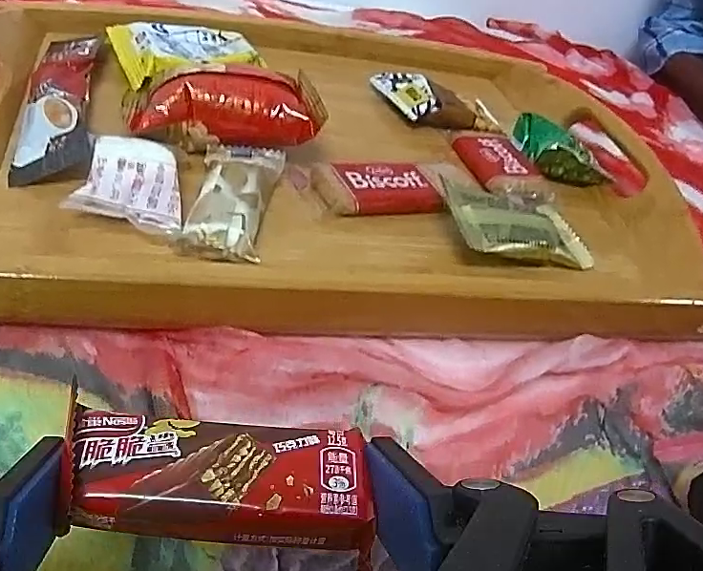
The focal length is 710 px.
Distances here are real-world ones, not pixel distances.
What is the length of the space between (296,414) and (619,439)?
127 millimetres

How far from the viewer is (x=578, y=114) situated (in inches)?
16.61

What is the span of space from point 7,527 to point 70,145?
0.209 m

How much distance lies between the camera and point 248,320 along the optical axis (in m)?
0.237

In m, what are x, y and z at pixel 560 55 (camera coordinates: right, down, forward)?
(0.216, -0.226, 0.671)

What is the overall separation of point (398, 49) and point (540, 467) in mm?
305

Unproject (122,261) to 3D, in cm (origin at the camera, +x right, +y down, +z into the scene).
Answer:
(-7.3, -0.8, 21.9)

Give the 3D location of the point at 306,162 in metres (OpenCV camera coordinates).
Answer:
(-0.020, -0.057, 0.328)

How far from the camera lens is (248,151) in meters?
0.299

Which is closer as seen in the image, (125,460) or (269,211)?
(125,460)

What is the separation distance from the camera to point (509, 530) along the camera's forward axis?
0.297ft

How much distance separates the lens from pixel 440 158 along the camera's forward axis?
1.203 feet

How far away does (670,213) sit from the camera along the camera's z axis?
343mm

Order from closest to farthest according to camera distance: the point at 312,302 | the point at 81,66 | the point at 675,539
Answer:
the point at 675,539 < the point at 312,302 < the point at 81,66

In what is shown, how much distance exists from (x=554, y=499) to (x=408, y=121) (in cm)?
23.0

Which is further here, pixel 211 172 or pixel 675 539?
pixel 211 172

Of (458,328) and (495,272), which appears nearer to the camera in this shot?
(458,328)

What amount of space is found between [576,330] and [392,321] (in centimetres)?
8.3

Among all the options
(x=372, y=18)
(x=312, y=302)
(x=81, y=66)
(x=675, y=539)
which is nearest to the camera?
(x=675, y=539)

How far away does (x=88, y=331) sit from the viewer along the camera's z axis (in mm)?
228

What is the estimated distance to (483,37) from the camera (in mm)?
634

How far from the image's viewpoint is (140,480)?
126 mm
